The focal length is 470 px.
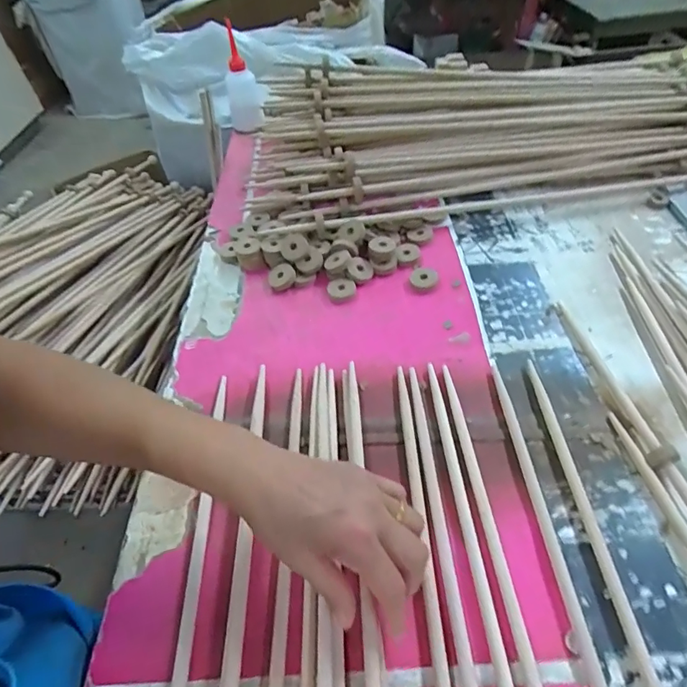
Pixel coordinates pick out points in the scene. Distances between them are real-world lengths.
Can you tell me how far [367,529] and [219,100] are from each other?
89.5cm

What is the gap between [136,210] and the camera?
0.949 metres

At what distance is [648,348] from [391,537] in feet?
1.227

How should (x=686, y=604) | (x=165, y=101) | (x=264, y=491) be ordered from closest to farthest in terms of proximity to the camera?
(x=264, y=491) → (x=686, y=604) → (x=165, y=101)

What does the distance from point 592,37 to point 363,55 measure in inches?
58.46

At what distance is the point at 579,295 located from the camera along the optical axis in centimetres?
56.0

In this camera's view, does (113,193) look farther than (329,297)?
Yes

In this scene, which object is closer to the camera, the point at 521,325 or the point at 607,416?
the point at 607,416

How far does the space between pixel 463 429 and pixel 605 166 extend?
0.493m

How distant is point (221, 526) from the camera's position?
1.262 ft

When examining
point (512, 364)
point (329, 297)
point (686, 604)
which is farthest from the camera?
point (329, 297)

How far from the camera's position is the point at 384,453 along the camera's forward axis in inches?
17.31

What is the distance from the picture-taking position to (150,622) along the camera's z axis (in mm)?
355

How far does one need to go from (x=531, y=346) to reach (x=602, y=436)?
0.118 meters

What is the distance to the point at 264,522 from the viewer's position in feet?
1.013

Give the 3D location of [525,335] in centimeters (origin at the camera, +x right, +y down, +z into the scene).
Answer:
(20.4, -0.9, 52.6)

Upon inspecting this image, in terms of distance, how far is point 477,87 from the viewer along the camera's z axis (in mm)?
701

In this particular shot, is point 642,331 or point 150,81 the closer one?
point 642,331

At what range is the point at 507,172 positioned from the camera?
68.2cm

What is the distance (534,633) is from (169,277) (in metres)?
0.785

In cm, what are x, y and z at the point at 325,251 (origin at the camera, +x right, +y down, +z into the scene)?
(-2.4, -12.1, 61.9)

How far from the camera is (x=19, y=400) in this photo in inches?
12.09

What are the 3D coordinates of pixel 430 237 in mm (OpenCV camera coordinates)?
(117, -142, 632)
